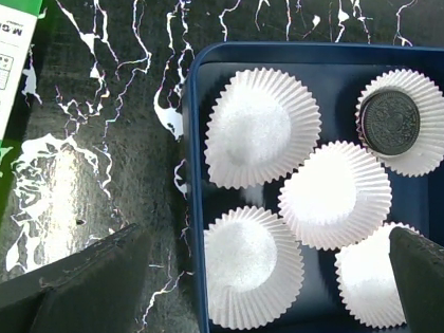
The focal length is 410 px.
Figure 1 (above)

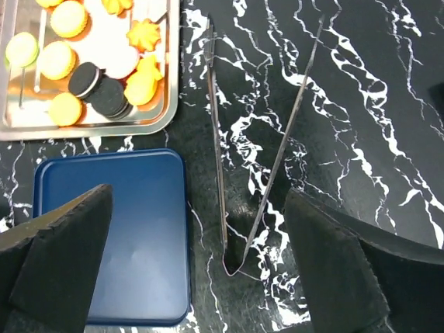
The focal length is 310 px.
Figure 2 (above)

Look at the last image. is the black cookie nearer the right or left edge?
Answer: Left.
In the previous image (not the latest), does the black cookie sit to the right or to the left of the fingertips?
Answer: Right.
